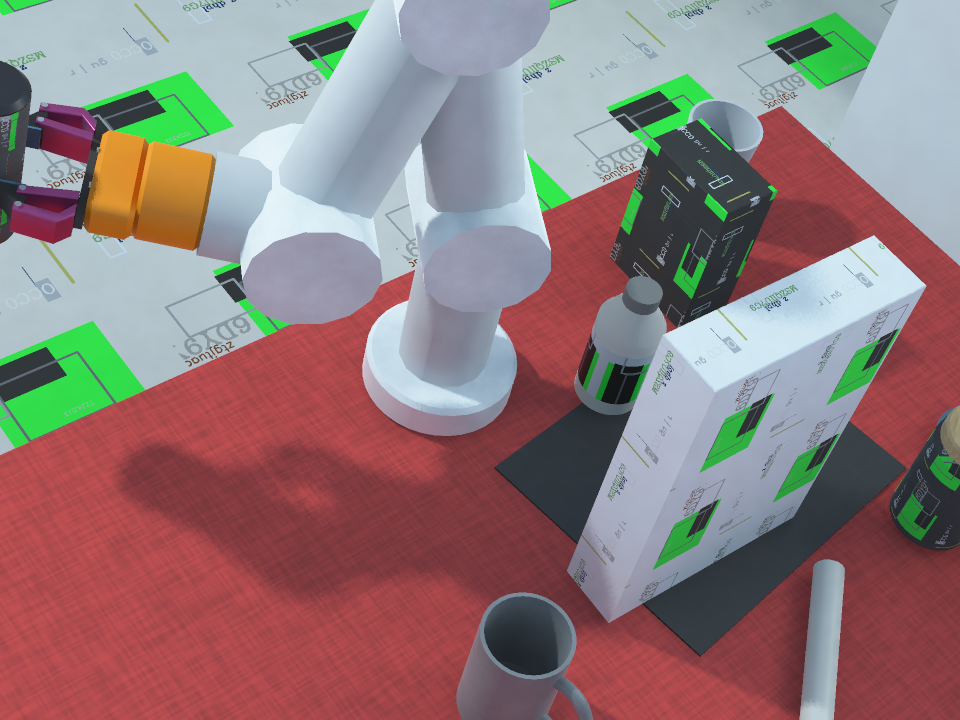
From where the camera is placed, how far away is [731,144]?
1539 mm

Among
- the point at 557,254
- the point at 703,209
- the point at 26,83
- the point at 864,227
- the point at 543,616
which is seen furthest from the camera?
the point at 864,227

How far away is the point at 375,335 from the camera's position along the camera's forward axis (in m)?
1.353

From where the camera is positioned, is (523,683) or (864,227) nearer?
(523,683)

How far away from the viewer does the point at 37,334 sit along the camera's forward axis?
223.5cm

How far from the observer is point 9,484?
1242 millimetres

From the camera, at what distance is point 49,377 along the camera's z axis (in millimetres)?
2194

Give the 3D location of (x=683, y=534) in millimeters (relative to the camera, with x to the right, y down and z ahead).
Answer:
(149, 128, 1209)

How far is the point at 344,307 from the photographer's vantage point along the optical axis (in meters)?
1.152

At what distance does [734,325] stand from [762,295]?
0.037m

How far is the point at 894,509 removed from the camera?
136.1 centimetres

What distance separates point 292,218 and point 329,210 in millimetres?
26

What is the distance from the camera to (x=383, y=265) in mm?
2429

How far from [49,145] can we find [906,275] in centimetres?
59.9

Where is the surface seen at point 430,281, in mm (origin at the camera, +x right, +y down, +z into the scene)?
(-36, -57, 1203)

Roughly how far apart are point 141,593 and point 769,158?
0.781 meters

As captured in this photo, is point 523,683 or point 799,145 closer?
point 523,683
